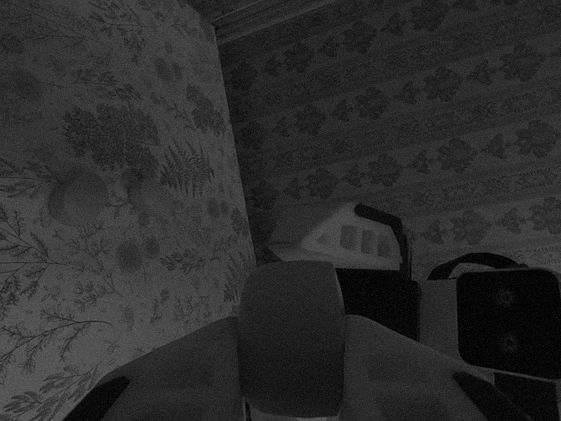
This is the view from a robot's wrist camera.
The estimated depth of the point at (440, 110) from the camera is 663 mm.
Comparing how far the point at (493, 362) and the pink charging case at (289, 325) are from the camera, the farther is the point at (493, 362).
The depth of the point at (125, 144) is 432 mm.
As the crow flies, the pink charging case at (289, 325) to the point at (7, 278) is 312 mm.
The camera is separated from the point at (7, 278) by 280 mm.
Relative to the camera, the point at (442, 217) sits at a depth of 670 mm.
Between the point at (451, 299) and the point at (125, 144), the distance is 410 mm.
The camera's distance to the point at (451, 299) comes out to 164 mm.
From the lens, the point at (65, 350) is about 314 mm away.
